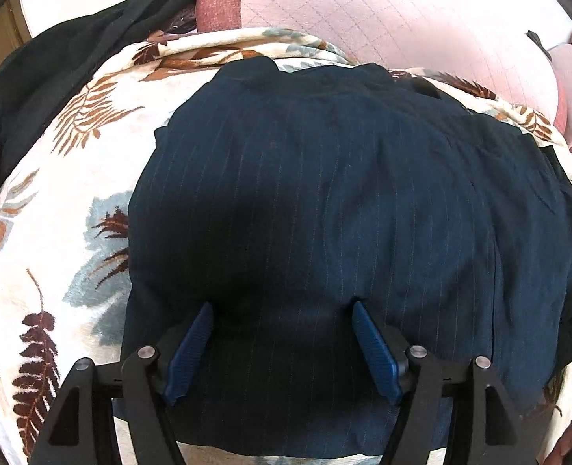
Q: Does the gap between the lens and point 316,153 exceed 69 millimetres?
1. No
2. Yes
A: 2.
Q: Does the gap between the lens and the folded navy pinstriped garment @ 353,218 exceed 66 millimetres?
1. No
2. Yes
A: 2.
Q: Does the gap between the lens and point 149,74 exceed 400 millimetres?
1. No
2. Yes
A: 1.
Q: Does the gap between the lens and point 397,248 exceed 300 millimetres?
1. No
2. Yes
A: 1.
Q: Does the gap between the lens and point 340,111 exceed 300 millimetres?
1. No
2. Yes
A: 1.
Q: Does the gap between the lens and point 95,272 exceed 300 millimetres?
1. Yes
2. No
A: 2.
